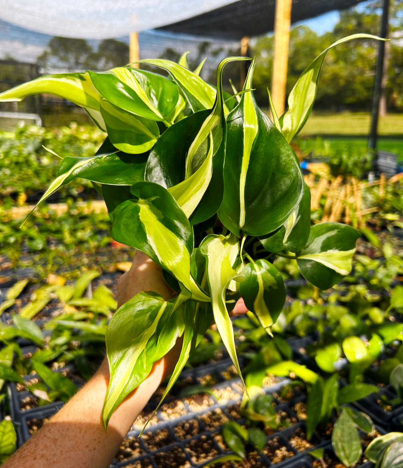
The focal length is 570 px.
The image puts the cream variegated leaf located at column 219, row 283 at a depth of 15.5 inches.
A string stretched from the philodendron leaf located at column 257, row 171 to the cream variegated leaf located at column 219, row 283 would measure 3.3 inches.
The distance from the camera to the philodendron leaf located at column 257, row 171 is 16.1 inches.
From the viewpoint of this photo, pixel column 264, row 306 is 18.2 inches away.
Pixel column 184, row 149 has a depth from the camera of 16.1 inches.
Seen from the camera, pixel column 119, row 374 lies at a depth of 16.4 inches.
